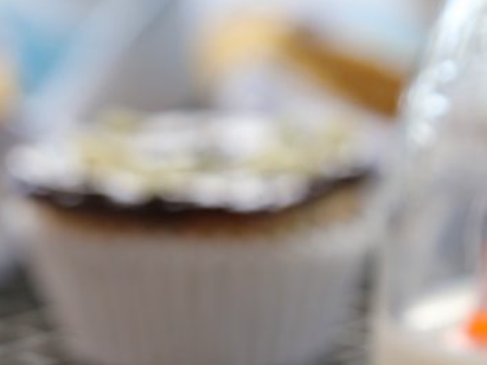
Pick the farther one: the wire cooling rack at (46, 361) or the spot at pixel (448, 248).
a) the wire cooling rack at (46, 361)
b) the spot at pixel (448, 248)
a

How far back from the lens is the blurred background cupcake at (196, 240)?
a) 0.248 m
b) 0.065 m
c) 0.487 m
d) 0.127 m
c

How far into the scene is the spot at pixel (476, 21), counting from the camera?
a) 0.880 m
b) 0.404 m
b

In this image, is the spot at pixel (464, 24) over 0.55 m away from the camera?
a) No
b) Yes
a

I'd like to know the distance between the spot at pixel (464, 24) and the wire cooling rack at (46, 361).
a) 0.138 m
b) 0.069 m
a

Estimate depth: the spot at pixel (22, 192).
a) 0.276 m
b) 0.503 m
b

